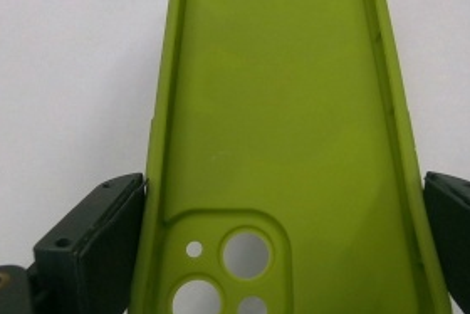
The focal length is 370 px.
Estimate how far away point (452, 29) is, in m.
0.20
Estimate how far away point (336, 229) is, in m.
0.09
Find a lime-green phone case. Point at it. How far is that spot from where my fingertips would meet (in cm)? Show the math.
Where the fingertips would meet: pixel (274, 197), depth ≈ 11.4 cm
Lime-green phone case: pixel (281, 163), depth ≈ 9.7 cm
Ahead = object depth - fingertip depth = 9.7 - 11.4 = -1.7 cm
Right of the fingertips ≈ 0.0 cm
Down from the fingertips ≈ -1.0 cm
Straight-line distance = √(ahead² + right² + down²) = √((-1.7)² + 0.0² + (-1.0)²) = 2.0 cm
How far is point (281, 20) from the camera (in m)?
0.12
